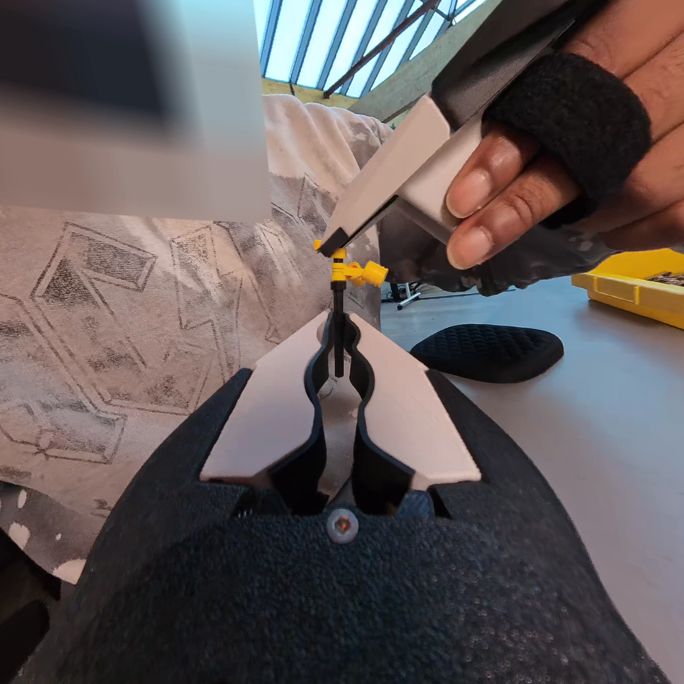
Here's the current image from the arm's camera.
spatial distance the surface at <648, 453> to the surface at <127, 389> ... 13.2 inches
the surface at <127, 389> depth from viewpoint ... 6.4 inches
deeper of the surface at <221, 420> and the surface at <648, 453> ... The surface at <648, 453>
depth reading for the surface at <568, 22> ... 3.1 inches
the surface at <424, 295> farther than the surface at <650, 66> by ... 37.2 inches
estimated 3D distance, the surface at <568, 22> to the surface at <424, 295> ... 38.7 inches
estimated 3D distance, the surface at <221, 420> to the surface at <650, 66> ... 6.2 inches
